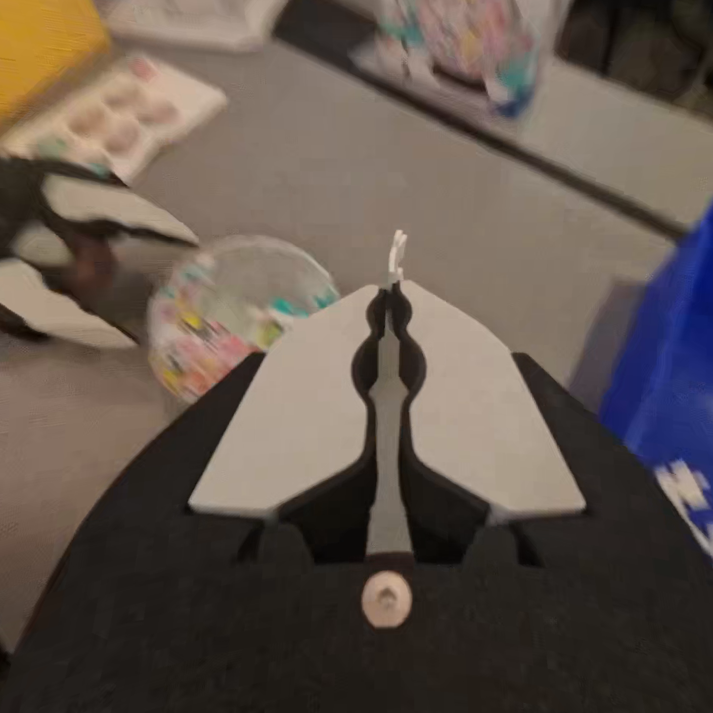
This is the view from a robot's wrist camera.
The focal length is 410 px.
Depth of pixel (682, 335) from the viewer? Approximately 12.9 inches
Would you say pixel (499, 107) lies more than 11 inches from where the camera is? Yes
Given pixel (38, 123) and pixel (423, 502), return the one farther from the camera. Pixel (38, 123)
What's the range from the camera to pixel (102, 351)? Approximately 14.8 inches
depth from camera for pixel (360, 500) Approximately 3.0 inches
